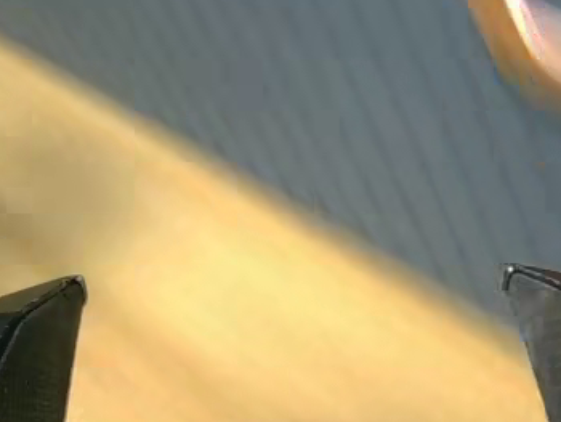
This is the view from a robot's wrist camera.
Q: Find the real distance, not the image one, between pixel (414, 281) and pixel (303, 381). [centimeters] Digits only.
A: 8.7
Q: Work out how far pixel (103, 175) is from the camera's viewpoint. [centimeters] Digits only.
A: 35.2
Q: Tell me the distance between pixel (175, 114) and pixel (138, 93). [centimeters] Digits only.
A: 2.7
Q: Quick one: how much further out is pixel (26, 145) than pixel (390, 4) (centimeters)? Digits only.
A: 9.8
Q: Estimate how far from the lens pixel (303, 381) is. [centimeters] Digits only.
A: 28.9
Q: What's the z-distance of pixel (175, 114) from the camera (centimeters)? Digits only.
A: 35.9
